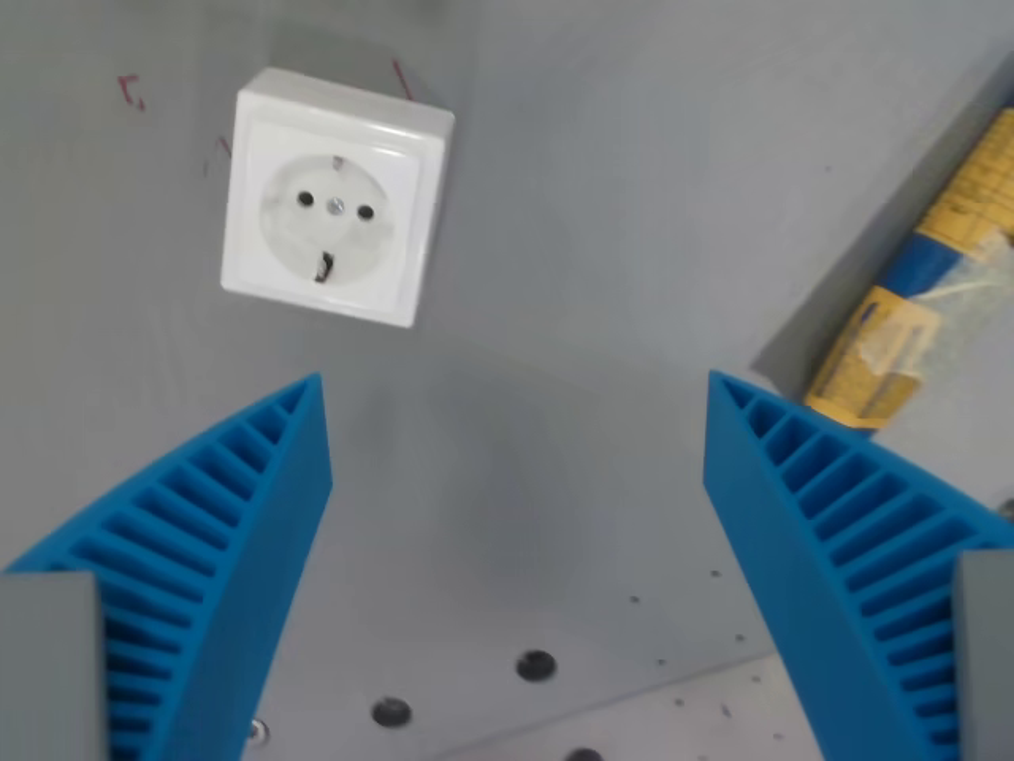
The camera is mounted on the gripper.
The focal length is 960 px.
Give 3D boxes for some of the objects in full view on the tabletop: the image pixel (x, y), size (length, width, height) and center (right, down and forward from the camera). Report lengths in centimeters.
white power socket: [335, 198]; [6.2, 6.0, 5.1]; [-5.2, -6.1, 31.0] cm

